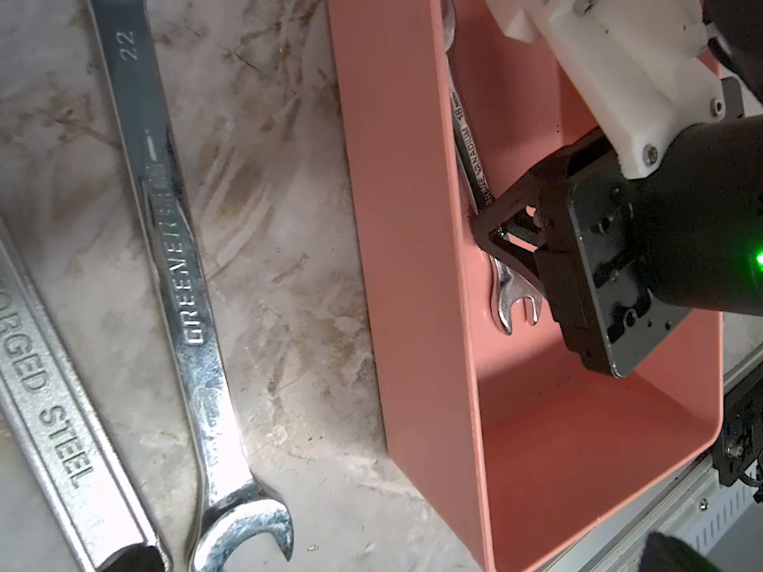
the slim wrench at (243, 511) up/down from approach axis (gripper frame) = down: 8.3 cm
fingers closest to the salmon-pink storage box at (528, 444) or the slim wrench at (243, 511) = slim wrench
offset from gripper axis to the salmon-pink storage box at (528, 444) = right: 6.4 cm, then down: 9.7 cm
